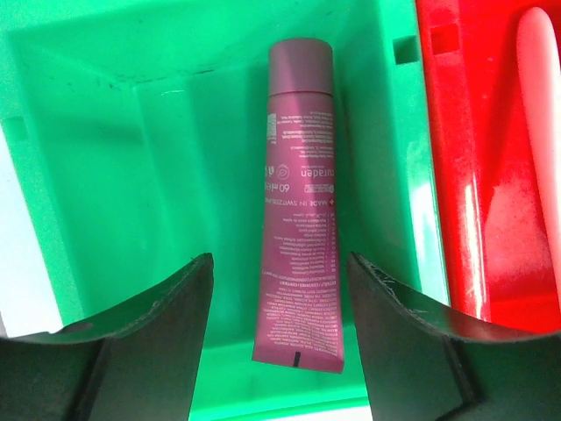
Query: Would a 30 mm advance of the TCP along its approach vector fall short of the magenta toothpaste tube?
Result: no
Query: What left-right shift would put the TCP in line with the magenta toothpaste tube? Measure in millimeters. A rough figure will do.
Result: right by 9 mm
